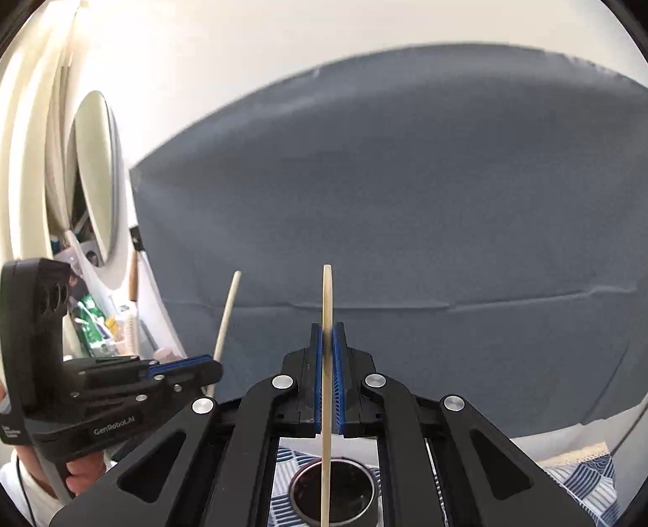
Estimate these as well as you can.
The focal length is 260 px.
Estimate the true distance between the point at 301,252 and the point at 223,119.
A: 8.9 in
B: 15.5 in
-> A
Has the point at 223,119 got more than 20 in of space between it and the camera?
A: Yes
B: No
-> B
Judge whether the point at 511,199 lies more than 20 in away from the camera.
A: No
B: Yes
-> A
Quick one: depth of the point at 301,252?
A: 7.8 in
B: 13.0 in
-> B
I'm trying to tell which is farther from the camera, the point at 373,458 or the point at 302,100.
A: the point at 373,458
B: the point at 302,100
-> A
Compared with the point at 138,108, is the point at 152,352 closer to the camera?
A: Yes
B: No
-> B
